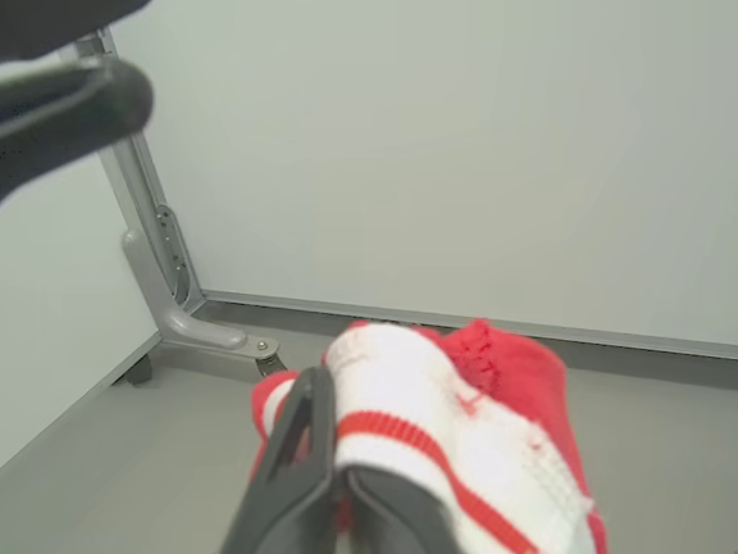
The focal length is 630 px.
How far back from the lens is the spot at (424,444)?
A: 13.8 cm
B: 21.3 cm
C: 9.0 cm
D: 5.9 cm

C

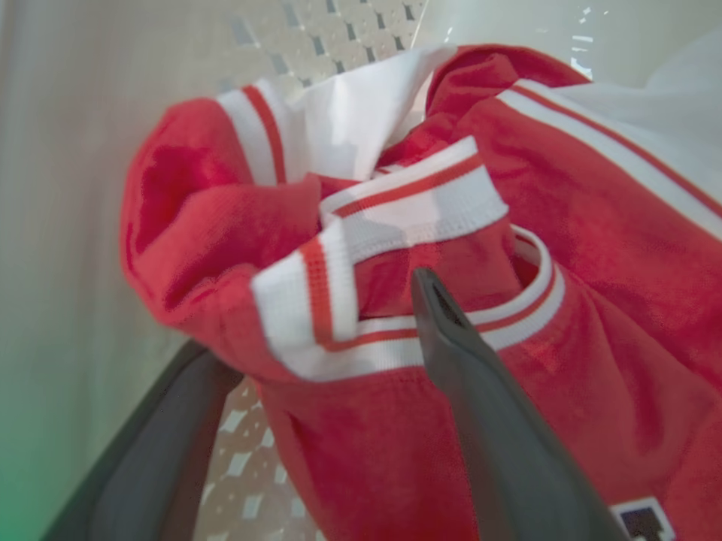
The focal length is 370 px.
How far back from the lens is the spot at (646,344)?
A: 6.6 cm
B: 11.7 cm

B

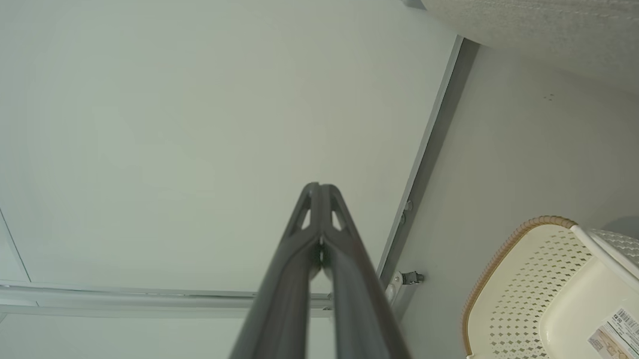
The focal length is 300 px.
How far back from the lens is the spot at (517,155)?
A: 139.4 cm
B: 91.4 cm
C: 59.9 cm

C

